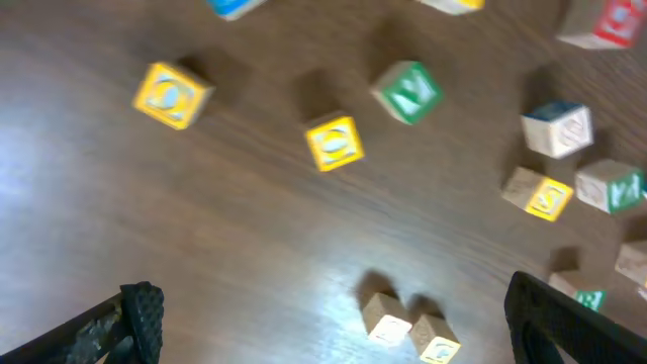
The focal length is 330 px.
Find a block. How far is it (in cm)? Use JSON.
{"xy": [405, 90], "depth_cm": 21.3}
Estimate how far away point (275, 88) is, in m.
0.232
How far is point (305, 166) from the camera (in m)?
0.255
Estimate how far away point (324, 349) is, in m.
0.325
